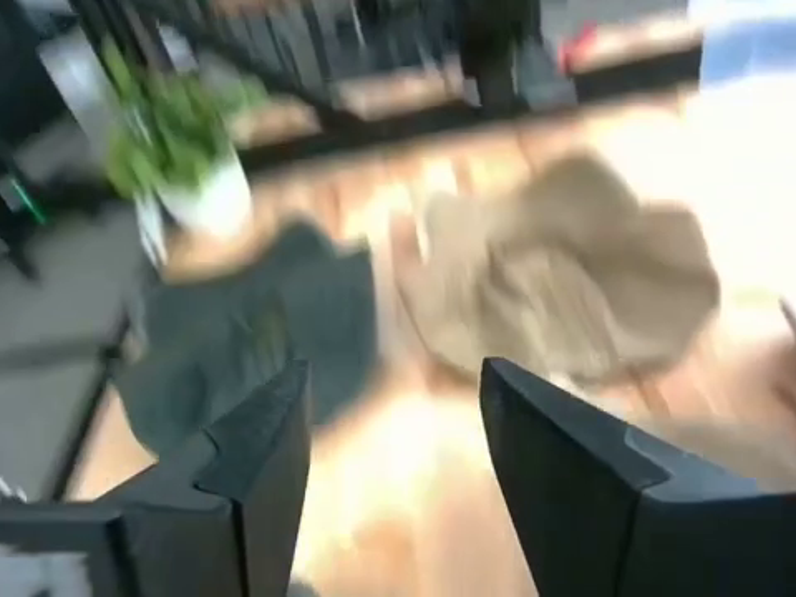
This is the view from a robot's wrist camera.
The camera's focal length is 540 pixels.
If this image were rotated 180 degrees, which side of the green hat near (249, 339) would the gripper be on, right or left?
left
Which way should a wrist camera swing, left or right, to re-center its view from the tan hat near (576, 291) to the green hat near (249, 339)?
left
